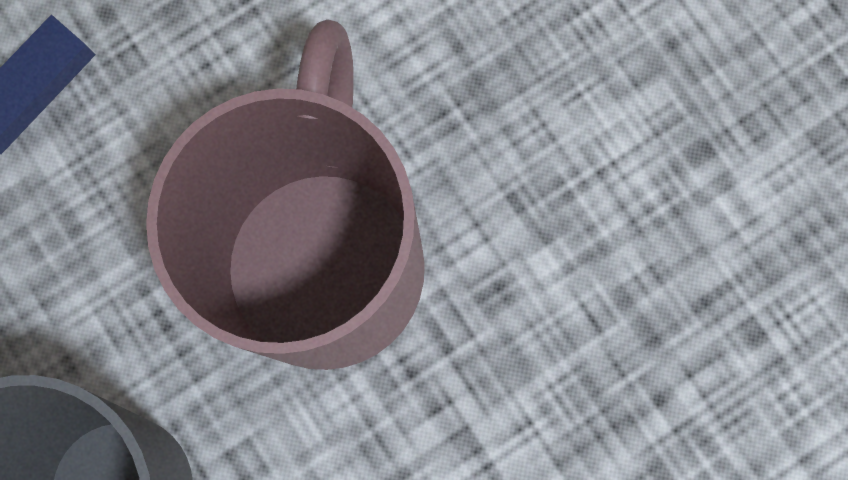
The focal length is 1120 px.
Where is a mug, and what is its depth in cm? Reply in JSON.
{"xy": [290, 220], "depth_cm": 42.9}
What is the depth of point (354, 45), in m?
0.443
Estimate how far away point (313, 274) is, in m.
0.425
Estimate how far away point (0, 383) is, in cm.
32.6
